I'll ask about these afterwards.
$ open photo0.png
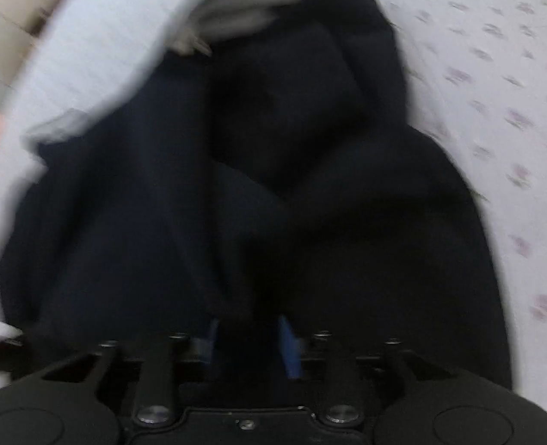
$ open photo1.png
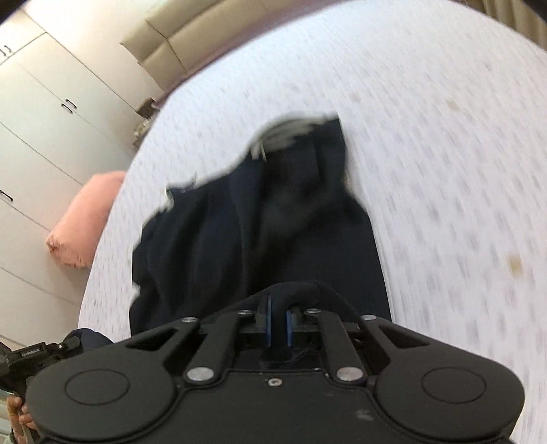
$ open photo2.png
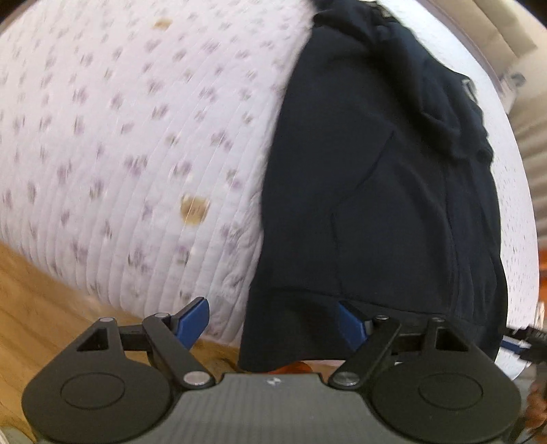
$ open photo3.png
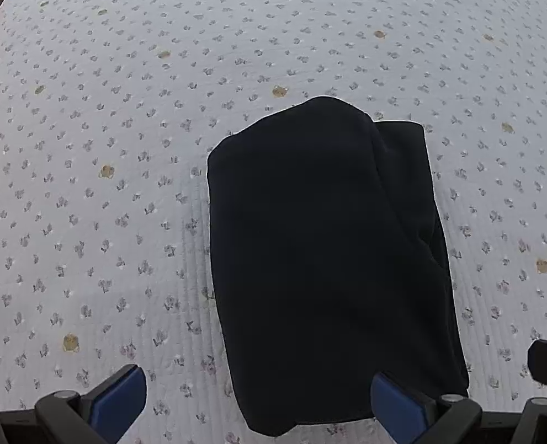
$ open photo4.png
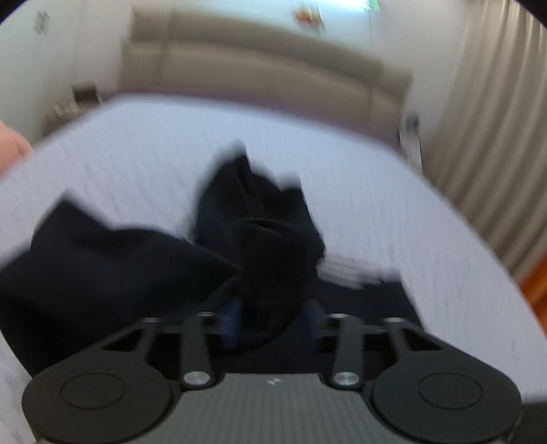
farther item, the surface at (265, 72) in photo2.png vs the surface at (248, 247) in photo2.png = The surface at (265, 72) in photo2.png
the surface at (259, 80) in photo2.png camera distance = 23.4 cm
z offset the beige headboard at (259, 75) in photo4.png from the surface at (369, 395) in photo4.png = 118.4 cm
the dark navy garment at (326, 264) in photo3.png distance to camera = 37.5 cm
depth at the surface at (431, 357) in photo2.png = 6.0 cm
